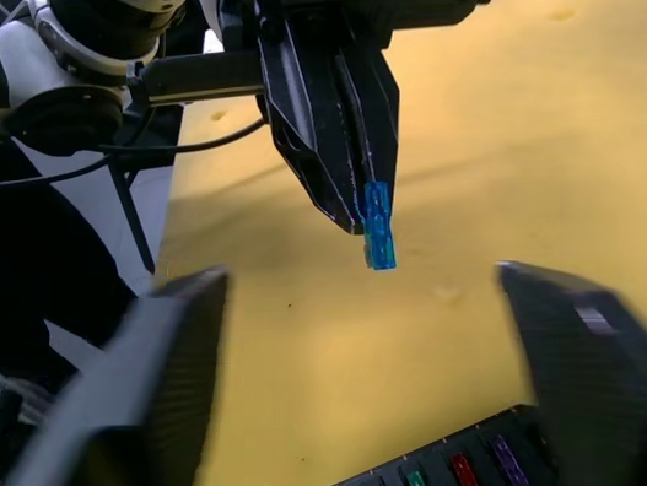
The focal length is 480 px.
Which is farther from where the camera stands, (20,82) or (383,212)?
(20,82)

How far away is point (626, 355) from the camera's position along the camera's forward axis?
6.6 cm

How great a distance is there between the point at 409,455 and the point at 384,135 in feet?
0.415

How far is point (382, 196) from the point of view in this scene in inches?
4.27

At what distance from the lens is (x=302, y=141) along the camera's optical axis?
12.0 centimetres

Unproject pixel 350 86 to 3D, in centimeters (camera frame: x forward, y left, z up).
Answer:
(13.1, -0.7, 4.3)

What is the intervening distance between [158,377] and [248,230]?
27.4 centimetres

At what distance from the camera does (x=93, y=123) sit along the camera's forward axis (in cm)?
29.8

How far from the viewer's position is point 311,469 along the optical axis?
0.214m

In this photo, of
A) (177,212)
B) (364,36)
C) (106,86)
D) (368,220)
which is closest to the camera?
(368,220)

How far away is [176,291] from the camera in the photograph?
81 mm

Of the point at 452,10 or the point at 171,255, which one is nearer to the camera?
the point at 452,10

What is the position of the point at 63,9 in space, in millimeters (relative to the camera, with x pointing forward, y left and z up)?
(247, 139, 124)

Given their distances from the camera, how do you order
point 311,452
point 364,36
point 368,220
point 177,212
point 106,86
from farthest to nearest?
point 177,212 → point 106,86 → point 311,452 → point 364,36 → point 368,220

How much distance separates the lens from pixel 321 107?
125mm

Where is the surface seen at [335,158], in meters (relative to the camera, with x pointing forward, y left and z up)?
(0.116, -0.003, 0.020)

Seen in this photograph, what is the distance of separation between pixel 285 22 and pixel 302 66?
20 mm

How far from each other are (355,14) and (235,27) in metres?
0.040

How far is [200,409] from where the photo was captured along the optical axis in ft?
0.262

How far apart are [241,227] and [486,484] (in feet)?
0.752

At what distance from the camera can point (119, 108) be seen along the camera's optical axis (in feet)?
1.003

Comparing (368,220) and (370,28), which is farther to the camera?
(370,28)
